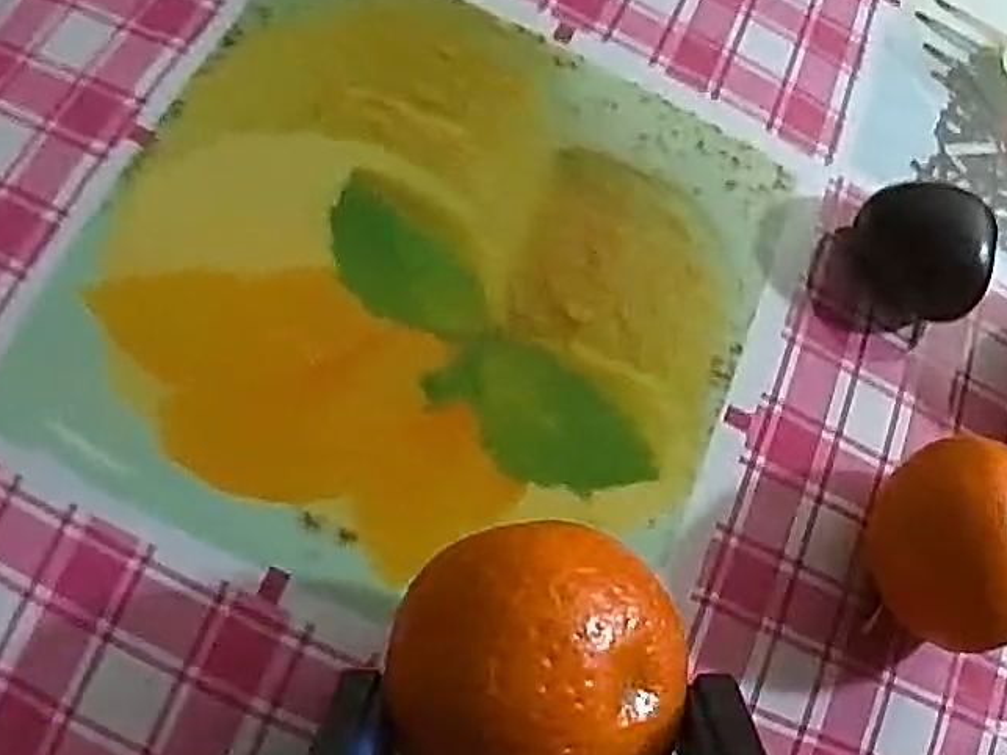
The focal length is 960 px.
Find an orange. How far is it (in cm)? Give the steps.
Pixel: (530, 685)
Edge pixels: (386, 660), (683, 694)
Size in pixels = sqrt((683 - 386)**2 + (694 - 660)**2) = 299 px
Actual size ~ 3.5 cm
Depth = focal length * actual size / size in pixels = 960 * 3.5 / 299 = 11.2 cm
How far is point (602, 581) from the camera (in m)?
0.11
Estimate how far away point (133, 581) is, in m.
0.13
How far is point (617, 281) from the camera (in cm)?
16.6
